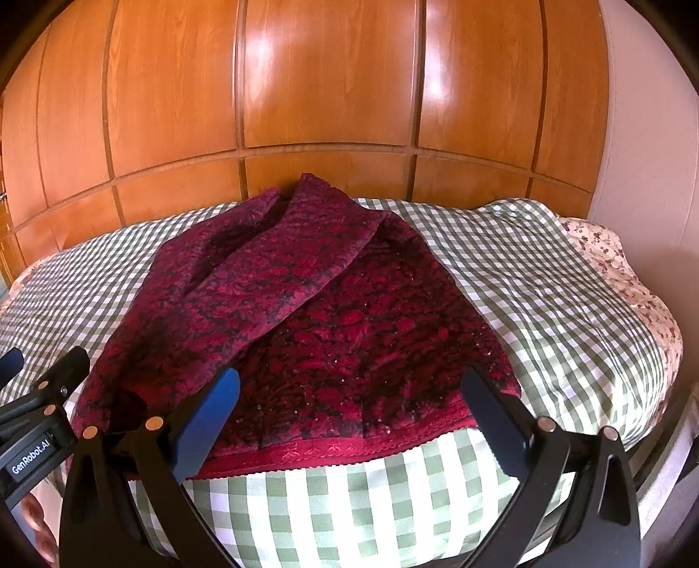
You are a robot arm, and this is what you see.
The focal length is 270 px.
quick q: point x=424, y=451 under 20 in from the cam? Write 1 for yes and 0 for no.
1
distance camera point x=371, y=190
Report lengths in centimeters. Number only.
59.3
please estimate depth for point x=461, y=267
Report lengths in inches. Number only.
15.9
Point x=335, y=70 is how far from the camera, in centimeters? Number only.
39.3
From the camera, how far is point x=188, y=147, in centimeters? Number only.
44.1
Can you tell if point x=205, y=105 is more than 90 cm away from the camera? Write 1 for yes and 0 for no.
0
